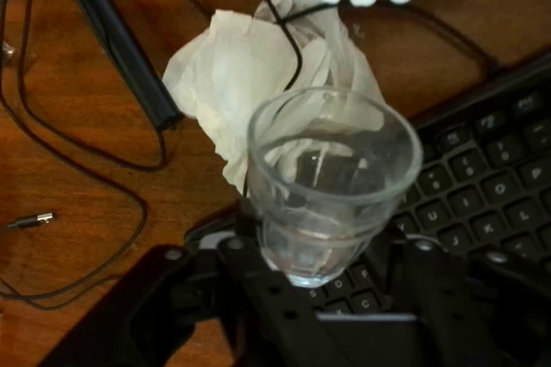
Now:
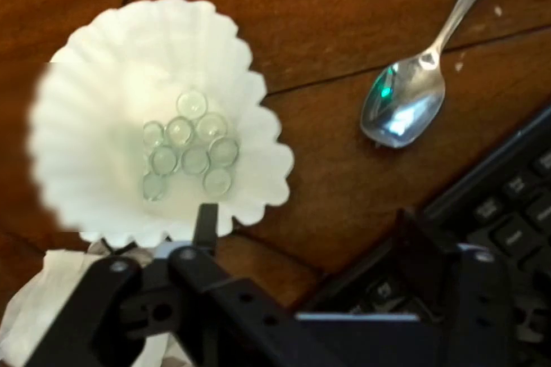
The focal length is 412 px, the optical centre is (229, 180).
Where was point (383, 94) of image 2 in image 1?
out of view
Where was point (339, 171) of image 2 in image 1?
out of view
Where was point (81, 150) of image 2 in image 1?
out of view
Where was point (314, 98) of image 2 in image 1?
out of view
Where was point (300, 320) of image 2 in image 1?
on the gripper
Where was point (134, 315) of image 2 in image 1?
on the gripper
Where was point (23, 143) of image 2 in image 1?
out of view
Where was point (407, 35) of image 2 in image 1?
out of view
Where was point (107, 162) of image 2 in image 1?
out of view
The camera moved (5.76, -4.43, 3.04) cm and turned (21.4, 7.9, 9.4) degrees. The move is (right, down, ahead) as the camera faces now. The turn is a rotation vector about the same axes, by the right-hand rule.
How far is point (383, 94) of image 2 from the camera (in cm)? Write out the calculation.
Same point in image 1: out of view, so can't triangulate
Depth ≈ 22.9 cm
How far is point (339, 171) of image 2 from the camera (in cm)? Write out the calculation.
Same point in image 1: out of view, so can't triangulate
Depth ≈ 24.5 cm
